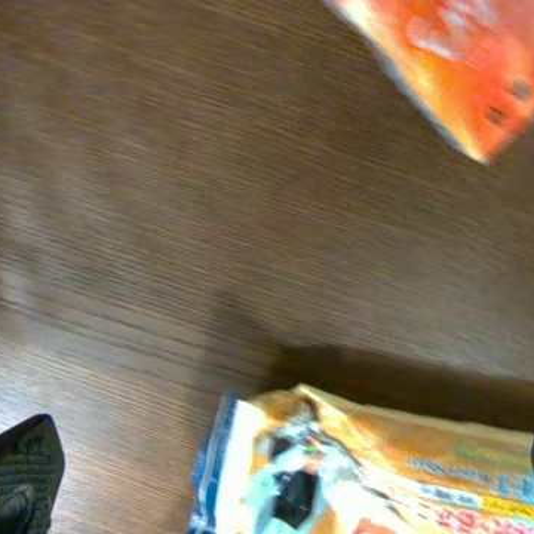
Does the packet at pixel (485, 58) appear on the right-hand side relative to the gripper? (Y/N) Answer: Y
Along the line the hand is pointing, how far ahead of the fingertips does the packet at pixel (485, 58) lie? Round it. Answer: That'd be 6cm.
